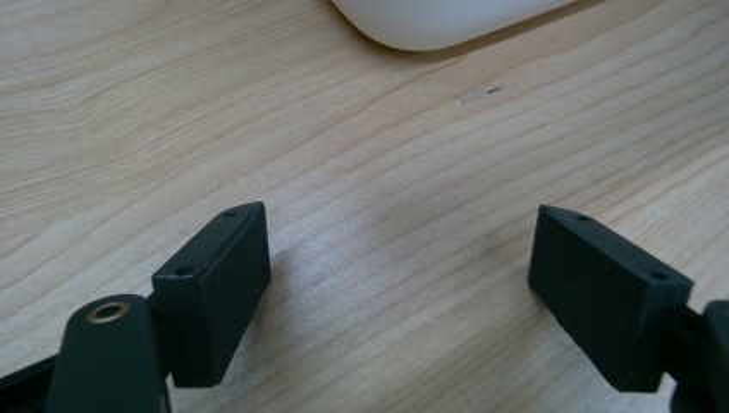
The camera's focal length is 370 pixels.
camera range to pixel (x=286, y=109): 134 mm
camera range to pixel (x=649, y=240): 110 mm
camera range to pixel (x=624, y=341): 60 mm
camera range to pixel (x=343, y=138): 128 mm
camera range to pixel (x=561, y=339): 96 mm
